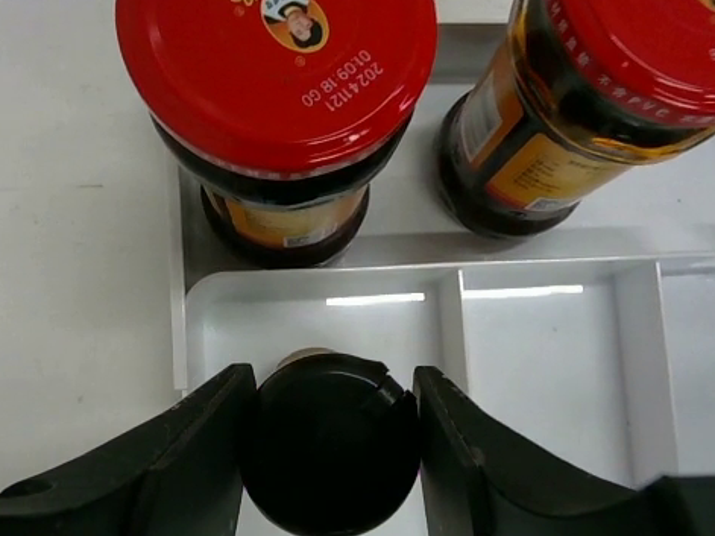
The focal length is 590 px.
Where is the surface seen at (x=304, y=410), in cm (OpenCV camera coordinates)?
(-1.1, 3.1, 12.6)

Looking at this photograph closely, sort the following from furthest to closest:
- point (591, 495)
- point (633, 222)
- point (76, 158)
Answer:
point (633, 222) → point (76, 158) → point (591, 495)

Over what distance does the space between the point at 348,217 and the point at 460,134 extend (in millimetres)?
53

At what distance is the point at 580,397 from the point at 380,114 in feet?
0.592

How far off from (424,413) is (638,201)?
19.5 centimetres

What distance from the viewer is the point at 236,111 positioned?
12.0cm

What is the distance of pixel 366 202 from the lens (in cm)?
24.6

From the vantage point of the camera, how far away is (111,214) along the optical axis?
24.9cm

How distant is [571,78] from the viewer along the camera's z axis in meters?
0.144

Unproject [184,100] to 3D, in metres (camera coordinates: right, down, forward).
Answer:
(-0.034, -0.033, 0.120)

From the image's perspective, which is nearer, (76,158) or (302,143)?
(302,143)

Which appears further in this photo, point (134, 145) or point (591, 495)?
point (134, 145)

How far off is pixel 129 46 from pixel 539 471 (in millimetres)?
109

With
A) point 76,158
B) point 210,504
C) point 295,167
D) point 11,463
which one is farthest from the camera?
point 76,158

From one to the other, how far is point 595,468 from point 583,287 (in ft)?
0.257

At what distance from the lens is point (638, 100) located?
5.33 inches

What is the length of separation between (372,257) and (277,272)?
5.5 cm

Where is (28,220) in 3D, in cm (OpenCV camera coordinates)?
(-13.7, -1.9, 24.5)

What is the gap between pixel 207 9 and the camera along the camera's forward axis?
0.123 meters

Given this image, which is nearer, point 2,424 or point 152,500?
point 152,500

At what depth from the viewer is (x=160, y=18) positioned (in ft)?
0.398

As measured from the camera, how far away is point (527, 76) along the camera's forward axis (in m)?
0.162

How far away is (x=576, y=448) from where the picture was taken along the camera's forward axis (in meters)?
0.248
